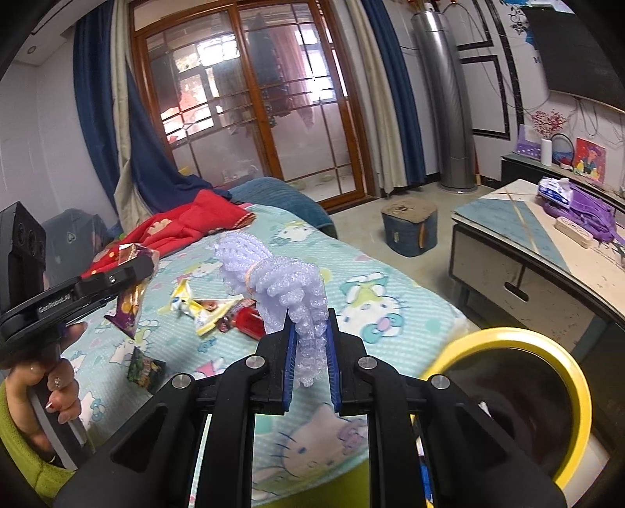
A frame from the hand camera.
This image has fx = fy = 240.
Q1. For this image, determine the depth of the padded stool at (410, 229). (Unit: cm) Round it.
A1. 119 cm.

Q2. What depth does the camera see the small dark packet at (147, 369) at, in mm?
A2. 230 mm.

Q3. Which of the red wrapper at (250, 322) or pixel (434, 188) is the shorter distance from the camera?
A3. The red wrapper at (250, 322).

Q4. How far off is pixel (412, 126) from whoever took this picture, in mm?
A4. 1724 mm.

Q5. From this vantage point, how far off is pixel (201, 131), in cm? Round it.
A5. 155 cm.

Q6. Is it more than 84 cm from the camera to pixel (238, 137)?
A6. Yes.

